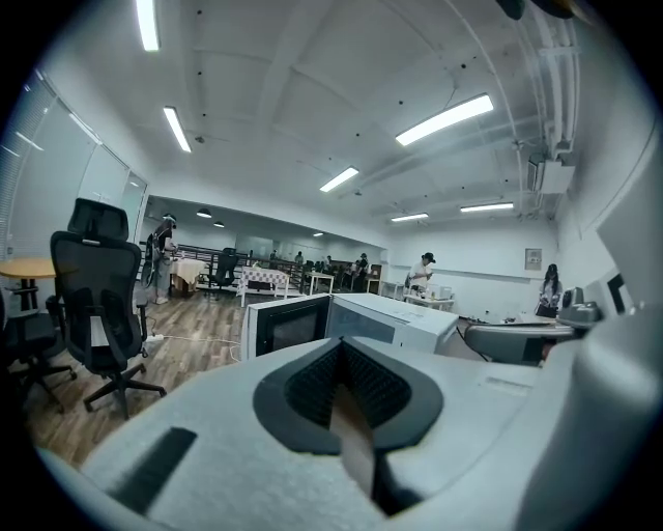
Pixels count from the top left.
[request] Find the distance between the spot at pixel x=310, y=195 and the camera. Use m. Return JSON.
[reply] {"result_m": 4.34}
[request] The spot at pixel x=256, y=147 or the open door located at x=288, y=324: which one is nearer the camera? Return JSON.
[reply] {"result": "open door located at x=288, y=324"}
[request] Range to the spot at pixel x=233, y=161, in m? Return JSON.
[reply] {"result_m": 3.11}
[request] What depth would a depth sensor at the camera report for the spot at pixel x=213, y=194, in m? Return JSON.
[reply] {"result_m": 3.04}
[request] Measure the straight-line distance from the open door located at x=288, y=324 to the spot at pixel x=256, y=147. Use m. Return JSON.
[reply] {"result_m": 4.17}
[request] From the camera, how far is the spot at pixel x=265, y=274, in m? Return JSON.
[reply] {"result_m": 3.01}
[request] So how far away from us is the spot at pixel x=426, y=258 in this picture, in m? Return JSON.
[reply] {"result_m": 2.91}
